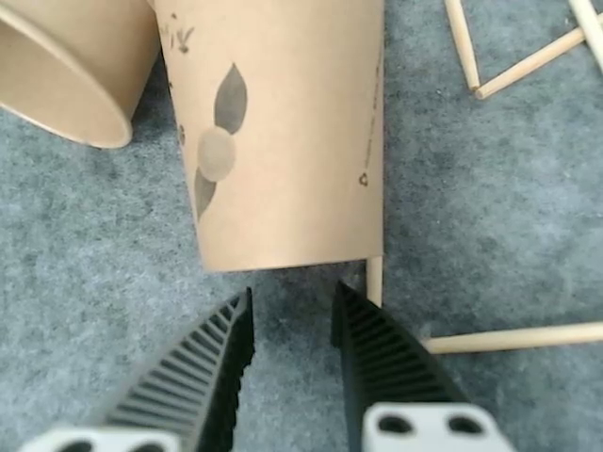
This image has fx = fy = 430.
**The brown paper cup at 283,131 closer than 60 millimeters to the lens?**
No.

**Give the depth of point 274,347 relative to the camera. Give it in millimetres.**
About 131 millimeters.

**What's the distance from my viewpoint to point 296,321? Give it in millimetres.**
About 131 millimeters.

**How far off is point 150,293 from whoever took this picture? Give it in millimetres.**
About 137 millimeters.

